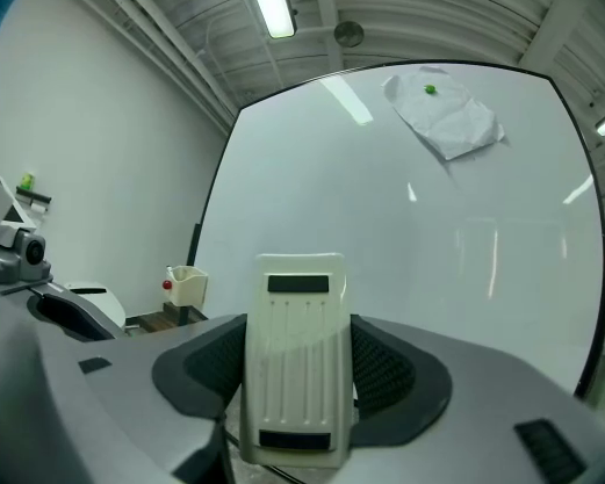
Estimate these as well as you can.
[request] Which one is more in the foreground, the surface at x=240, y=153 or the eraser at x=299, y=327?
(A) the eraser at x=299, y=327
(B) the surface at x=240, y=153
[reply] (A)
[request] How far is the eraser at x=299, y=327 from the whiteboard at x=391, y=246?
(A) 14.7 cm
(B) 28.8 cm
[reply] (B)
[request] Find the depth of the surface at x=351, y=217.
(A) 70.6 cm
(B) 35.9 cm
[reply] (B)
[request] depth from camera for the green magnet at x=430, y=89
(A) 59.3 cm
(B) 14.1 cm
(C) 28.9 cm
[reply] (C)
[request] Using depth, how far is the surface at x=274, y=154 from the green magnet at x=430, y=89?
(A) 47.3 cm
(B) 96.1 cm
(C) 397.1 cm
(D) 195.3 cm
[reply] (A)
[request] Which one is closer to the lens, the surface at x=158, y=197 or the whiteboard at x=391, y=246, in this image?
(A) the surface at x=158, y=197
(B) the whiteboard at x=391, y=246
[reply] (B)
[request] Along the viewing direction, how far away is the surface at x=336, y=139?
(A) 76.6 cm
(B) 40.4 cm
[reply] (B)
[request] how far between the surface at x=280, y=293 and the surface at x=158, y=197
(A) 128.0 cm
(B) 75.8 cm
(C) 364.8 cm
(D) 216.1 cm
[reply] (D)
